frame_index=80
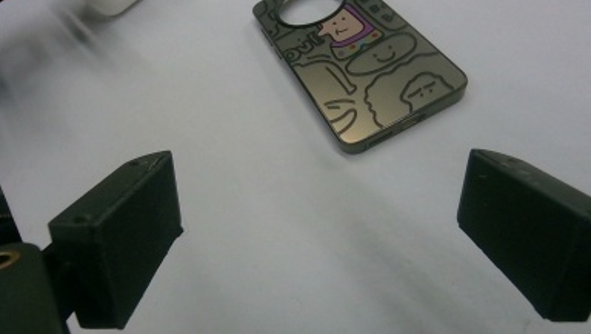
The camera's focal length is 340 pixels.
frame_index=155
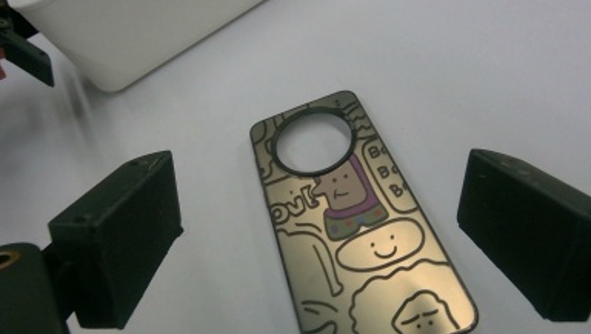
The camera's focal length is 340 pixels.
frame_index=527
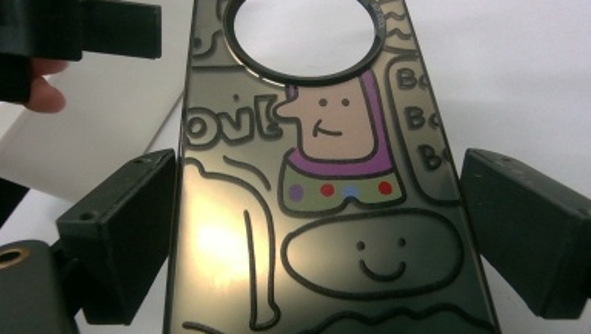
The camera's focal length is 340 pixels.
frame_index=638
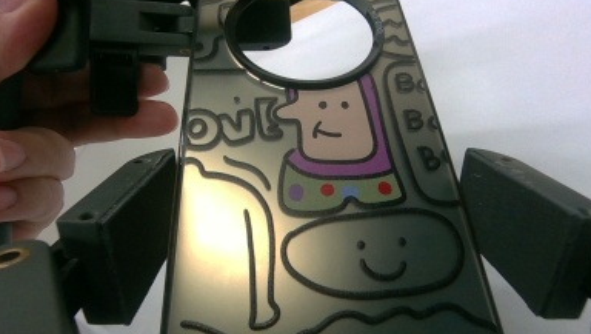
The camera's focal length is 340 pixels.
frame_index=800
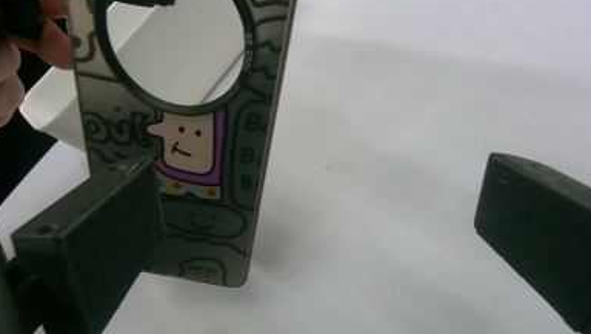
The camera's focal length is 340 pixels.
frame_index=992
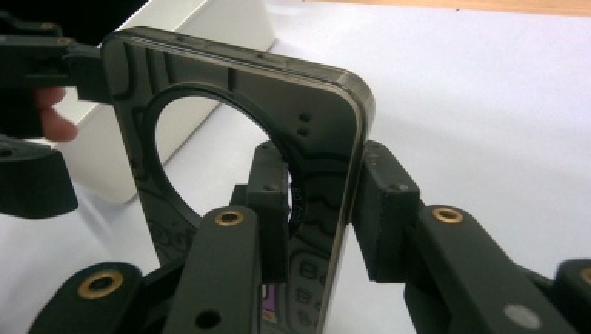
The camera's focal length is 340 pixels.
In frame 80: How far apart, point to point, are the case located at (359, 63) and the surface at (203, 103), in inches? Close to 4.4 inches.
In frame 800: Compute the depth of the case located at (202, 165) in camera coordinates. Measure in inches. 5.6 inches or so.
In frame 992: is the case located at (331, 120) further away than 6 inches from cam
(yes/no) No
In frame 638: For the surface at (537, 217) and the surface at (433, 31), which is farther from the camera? It's the surface at (433, 31).
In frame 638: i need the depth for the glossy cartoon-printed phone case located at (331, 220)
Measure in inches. The glossy cartoon-printed phone case located at (331, 220) sits about 3.4 inches away.
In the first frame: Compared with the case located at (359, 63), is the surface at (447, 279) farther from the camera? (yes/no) No
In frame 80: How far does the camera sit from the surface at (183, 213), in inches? Somewhere near 7.7 inches.
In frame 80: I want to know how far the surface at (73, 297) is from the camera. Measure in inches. The surface at (73, 297) sits about 2.6 inches away.
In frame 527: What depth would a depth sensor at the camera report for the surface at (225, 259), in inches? 3.0 inches, roughly.
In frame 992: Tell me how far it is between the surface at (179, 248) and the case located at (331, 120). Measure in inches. ~3.5 inches
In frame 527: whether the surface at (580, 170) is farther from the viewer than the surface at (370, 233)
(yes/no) Yes
